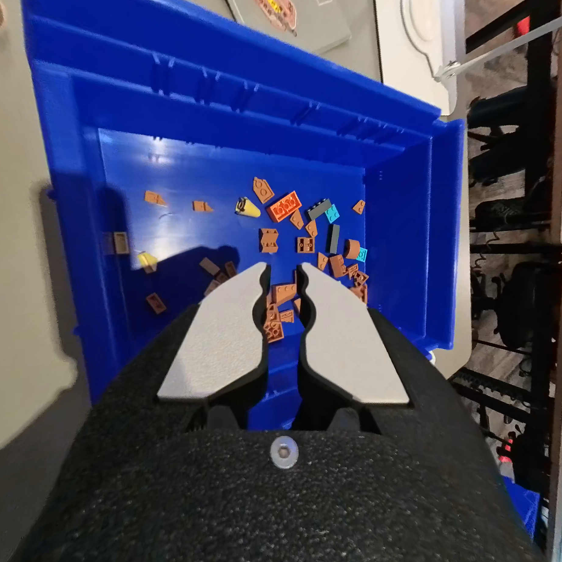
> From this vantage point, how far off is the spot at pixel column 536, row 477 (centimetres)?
151.9
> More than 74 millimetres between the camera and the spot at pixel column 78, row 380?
Yes
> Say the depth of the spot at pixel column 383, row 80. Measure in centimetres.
29.4
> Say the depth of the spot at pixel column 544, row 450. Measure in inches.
57.0
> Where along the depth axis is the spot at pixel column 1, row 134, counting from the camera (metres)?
0.151
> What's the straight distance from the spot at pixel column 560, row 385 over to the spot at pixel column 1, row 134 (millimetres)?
2001
